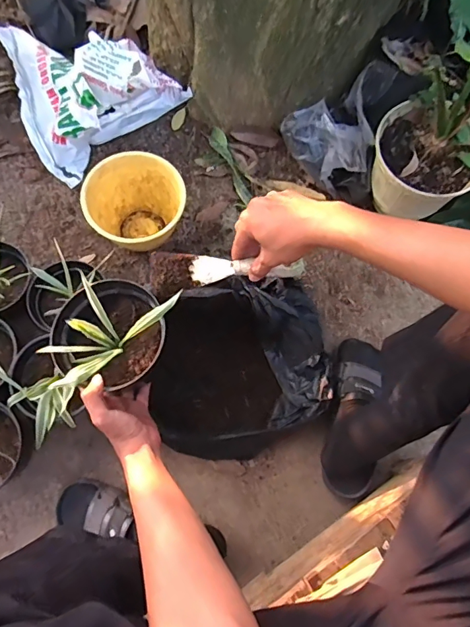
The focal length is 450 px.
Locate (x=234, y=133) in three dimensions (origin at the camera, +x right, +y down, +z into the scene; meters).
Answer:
(-0.002, -0.376, 0.950)

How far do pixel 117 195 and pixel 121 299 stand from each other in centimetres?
34.0

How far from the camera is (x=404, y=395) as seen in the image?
2.039 feet

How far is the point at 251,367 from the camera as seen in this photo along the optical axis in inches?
32.38

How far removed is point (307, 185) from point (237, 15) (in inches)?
13.41

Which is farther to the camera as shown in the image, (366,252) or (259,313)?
(259,313)

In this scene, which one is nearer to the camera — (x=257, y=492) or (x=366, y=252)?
(x=366, y=252)

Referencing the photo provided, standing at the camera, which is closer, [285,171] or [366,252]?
[366,252]

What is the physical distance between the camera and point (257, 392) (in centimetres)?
81.2

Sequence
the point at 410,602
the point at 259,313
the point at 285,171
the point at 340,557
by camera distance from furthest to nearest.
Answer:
the point at 285,171 > the point at 259,313 > the point at 340,557 > the point at 410,602

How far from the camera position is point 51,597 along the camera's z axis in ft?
1.295

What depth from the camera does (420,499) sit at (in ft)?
1.636

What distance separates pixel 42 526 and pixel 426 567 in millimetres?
578

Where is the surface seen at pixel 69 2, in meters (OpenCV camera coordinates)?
(-0.375, -0.705, 1.030)

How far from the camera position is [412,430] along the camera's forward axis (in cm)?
63.8

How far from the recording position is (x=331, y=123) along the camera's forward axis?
823mm

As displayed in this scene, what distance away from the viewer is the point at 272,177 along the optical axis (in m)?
0.956

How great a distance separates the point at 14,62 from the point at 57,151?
0.604ft

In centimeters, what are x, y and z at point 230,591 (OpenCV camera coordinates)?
(-0.4, 24.4, 40.0)

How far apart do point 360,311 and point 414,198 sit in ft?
0.749

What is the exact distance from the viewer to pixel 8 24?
908mm

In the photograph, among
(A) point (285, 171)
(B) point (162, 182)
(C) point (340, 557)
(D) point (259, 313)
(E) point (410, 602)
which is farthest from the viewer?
(A) point (285, 171)

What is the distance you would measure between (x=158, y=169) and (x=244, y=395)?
0.436 metres
